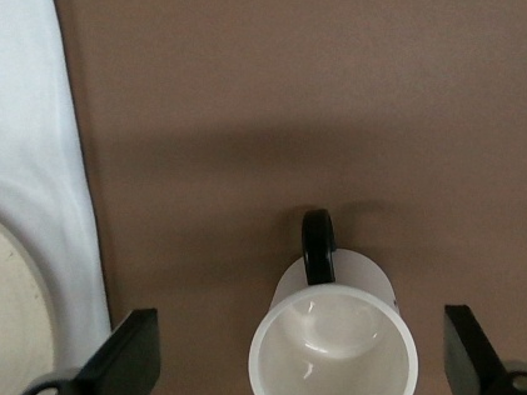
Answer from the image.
[request] how much to nudge the hand left or right for the white mug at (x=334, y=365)
Answer in mm.
[reply] About 13 millimeters right, I think.
[request] In the direction the gripper is pointing, how far off is the white mug, in mm?
[reply] 171 millimeters forward.
